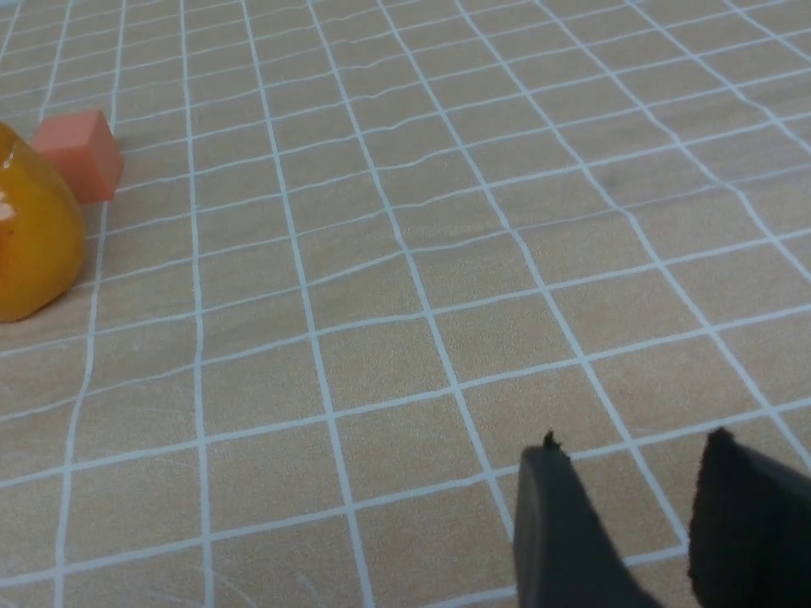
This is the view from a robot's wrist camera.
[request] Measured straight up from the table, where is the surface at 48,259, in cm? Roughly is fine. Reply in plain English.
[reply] Its height is 3 cm.
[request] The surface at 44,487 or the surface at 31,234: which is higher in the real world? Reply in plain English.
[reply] The surface at 31,234 is higher.
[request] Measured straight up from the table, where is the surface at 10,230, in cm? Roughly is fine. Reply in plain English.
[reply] Its height is 5 cm.
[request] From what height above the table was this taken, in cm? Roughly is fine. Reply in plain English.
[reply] The camera is at 21 cm.
